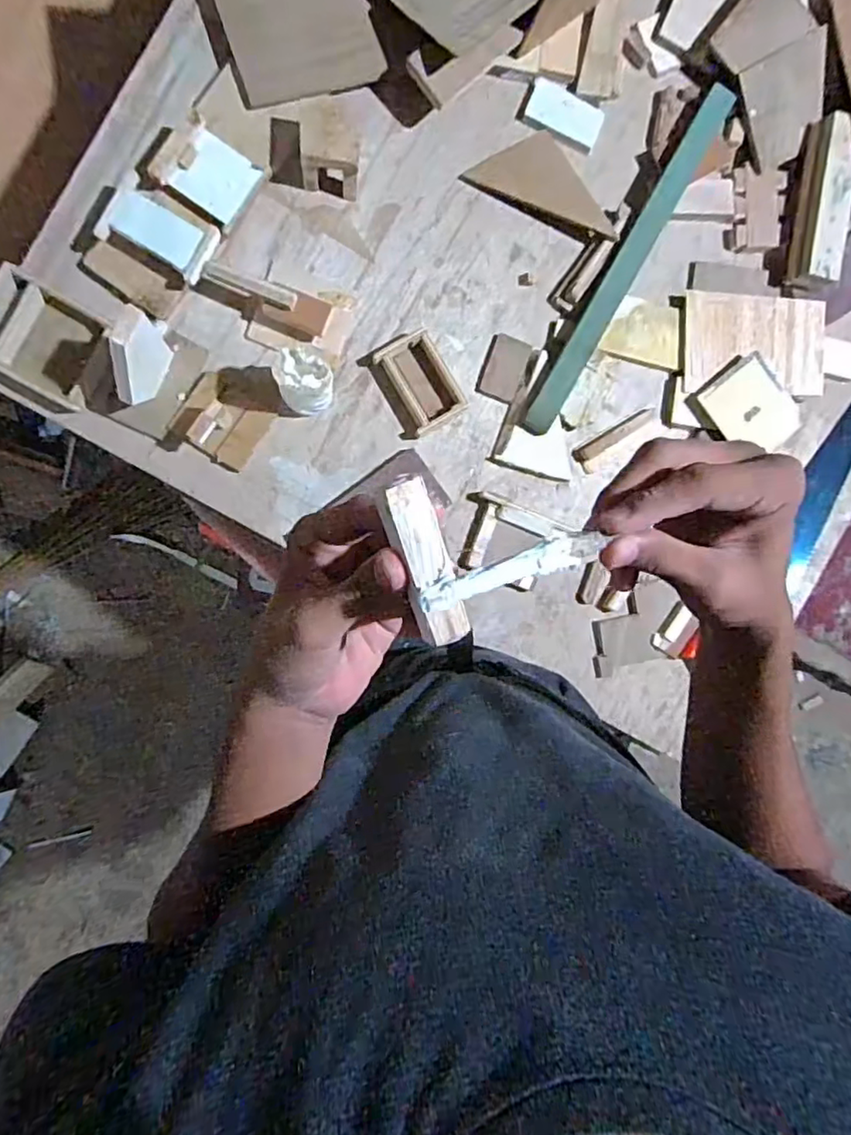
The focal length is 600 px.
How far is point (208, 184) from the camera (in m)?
0.71
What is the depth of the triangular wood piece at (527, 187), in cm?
78.9
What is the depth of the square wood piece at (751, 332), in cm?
82.9
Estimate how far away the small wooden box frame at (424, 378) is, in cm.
77.5
